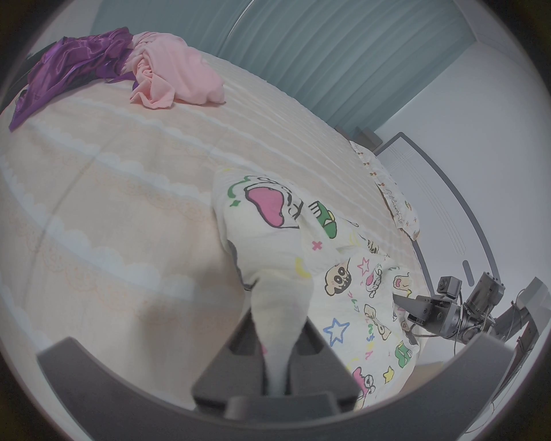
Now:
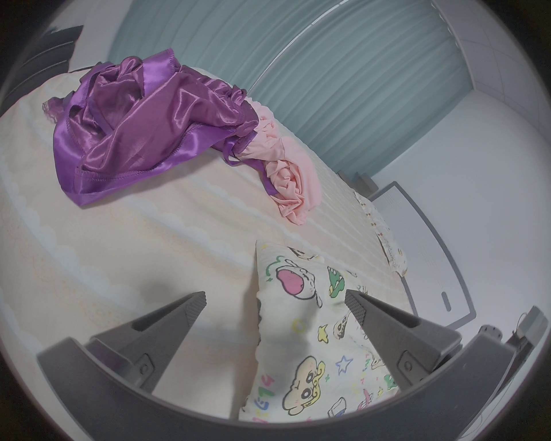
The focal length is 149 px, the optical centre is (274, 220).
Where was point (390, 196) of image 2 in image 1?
[396, 149]
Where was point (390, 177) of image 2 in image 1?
[395, 128]
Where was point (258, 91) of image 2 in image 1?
[228, 50]
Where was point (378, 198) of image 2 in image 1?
[383, 152]
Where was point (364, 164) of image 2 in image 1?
[364, 116]
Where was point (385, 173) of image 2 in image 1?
[389, 125]
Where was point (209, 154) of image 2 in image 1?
[95, 82]
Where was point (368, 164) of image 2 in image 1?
[368, 116]
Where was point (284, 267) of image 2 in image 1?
moved
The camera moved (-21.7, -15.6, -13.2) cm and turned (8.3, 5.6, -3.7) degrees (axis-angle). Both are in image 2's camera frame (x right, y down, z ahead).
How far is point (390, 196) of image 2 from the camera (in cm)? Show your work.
Same point in image 1: (396, 149)
Lens distortion: too large to triangulate
Depth by eye ≈ 134.3 cm
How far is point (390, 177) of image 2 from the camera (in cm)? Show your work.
Same point in image 1: (395, 128)
Lens distortion: too large to triangulate
Depth by eye ≈ 143.8 cm
